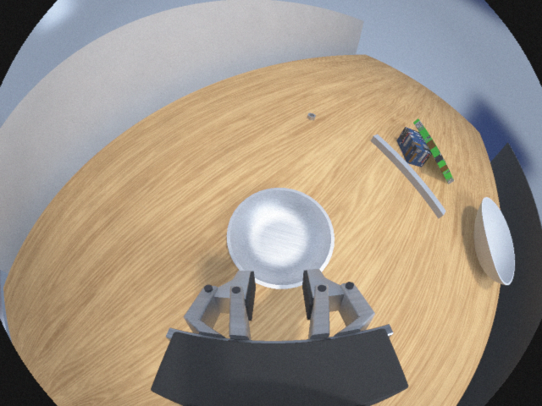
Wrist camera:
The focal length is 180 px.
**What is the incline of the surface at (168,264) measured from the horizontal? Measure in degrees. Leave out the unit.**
0

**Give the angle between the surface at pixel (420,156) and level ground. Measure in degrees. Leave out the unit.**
90

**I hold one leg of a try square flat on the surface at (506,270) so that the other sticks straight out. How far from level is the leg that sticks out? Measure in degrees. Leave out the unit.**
31

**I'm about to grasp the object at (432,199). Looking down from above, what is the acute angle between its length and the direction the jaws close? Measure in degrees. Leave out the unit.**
60

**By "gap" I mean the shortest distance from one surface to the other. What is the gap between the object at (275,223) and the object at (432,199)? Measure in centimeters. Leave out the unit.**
17.3

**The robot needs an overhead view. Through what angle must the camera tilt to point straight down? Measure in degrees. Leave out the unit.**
30

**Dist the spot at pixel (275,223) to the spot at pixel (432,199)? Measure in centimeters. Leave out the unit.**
23.4

